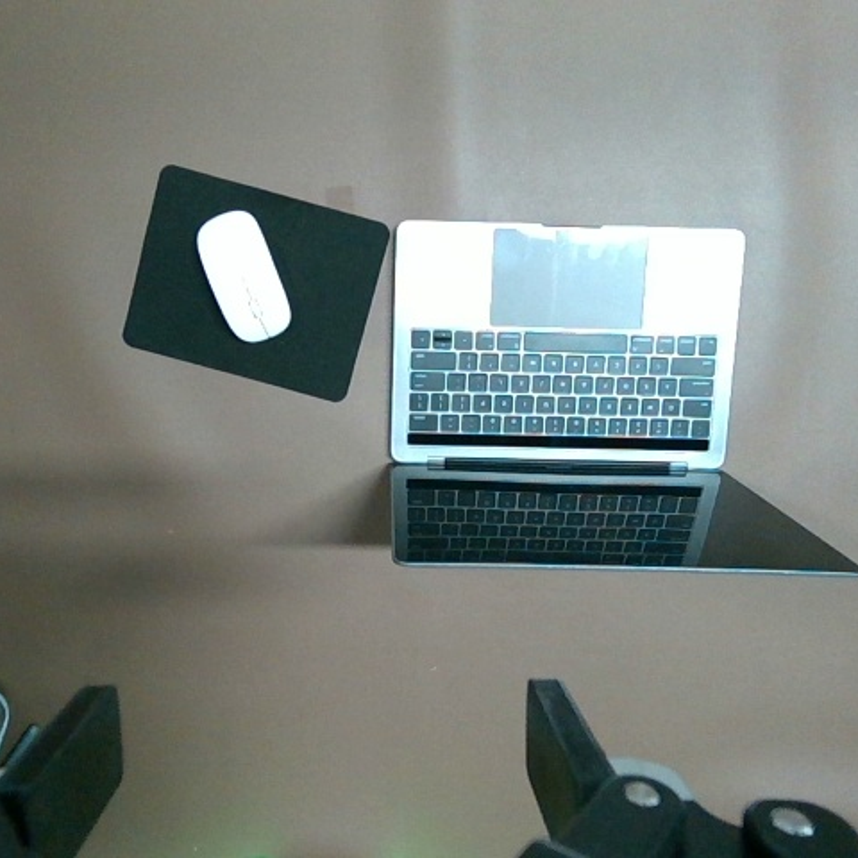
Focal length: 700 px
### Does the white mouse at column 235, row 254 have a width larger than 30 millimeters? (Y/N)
Y

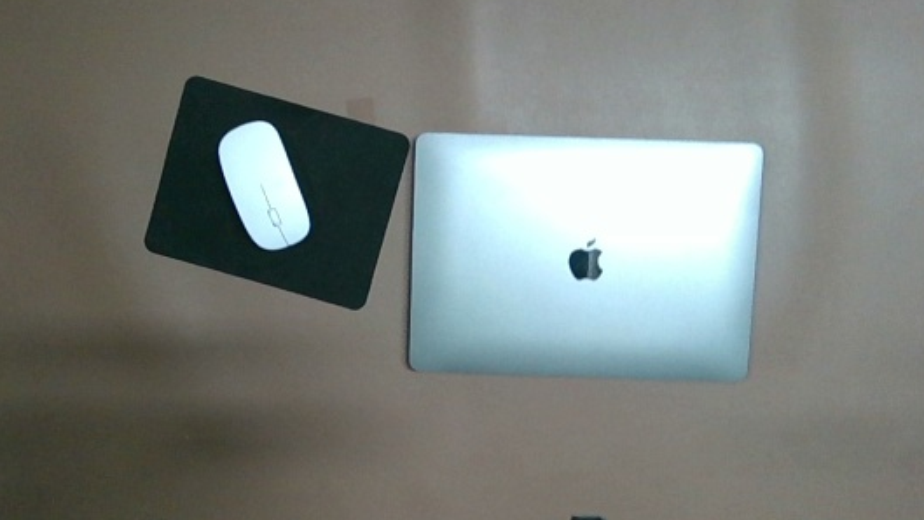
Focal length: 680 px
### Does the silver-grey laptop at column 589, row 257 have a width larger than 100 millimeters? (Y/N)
Y

